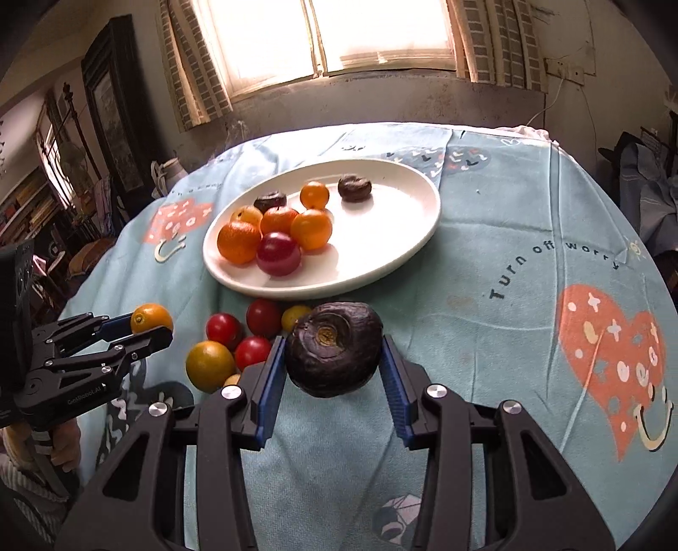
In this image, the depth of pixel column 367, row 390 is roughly 15.3 cm.
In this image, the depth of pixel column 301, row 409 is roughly 15.3 cm.
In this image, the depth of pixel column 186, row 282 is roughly 26.9 cm.
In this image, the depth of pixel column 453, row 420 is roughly 6.0 cm.
